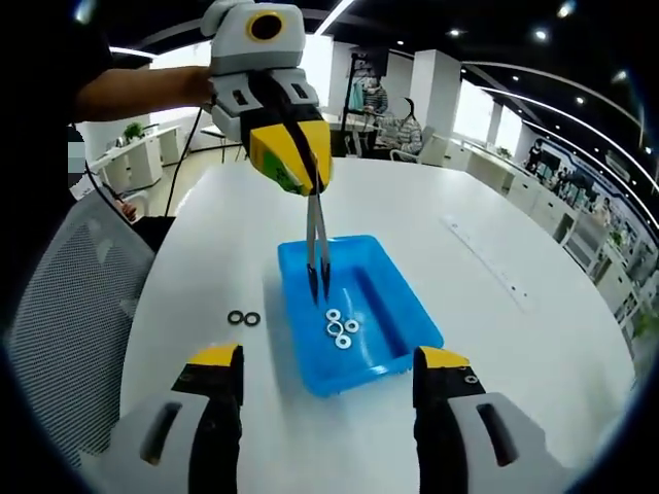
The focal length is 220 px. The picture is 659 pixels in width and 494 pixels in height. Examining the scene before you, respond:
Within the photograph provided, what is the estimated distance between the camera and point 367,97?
1555 millimetres

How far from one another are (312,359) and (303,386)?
0.03m

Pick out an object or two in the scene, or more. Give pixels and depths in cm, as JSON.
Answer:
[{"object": "container", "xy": [396, 310], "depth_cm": 22.5}, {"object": "washers", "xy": [340, 327], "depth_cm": 22.2}, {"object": "tweezers", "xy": [312, 244], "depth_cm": 14.0}]

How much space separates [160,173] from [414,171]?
11.706ft

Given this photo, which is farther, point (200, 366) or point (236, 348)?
point (236, 348)

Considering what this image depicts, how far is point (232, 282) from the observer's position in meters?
0.26

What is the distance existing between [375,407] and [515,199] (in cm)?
270.9

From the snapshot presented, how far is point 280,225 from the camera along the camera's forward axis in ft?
1.22

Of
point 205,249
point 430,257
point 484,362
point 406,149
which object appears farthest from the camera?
point 406,149

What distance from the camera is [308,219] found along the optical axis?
131 mm

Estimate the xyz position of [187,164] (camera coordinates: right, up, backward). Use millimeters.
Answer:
(-2492, 1525, -2967)

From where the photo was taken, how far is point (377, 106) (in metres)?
1.65

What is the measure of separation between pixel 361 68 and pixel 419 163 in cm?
105.3

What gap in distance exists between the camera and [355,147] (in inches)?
85.85

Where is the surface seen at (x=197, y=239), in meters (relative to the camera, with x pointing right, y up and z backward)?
(-0.228, 0.021, -0.321)

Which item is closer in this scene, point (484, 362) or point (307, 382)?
point (307, 382)

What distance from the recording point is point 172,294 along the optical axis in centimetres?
22.7

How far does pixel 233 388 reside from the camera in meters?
0.10
